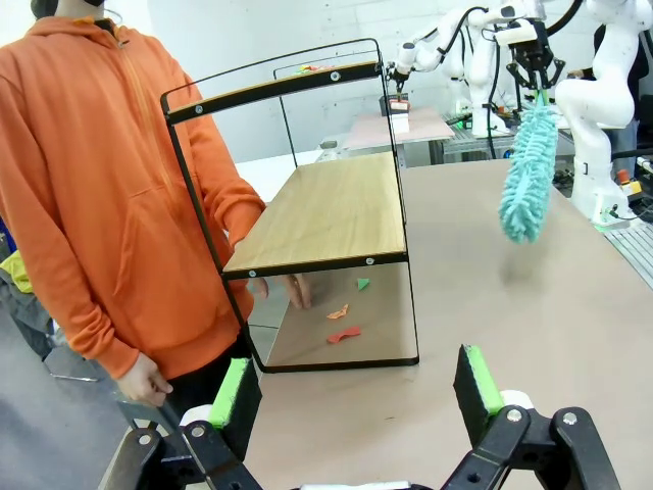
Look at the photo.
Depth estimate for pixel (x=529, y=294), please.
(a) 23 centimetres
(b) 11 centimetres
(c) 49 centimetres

(c)

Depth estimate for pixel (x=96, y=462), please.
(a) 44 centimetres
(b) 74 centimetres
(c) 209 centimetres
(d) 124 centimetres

(d)

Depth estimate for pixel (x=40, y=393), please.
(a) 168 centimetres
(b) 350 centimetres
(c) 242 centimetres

(a)

